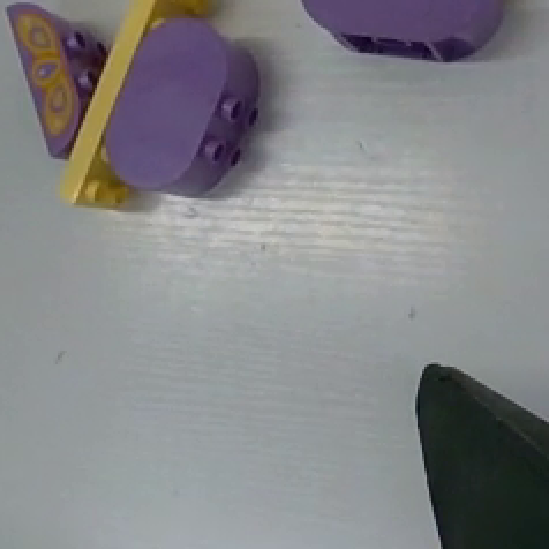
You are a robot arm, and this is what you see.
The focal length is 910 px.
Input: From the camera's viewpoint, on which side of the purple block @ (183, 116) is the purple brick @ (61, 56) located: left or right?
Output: left
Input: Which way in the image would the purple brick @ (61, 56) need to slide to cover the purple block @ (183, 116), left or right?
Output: right
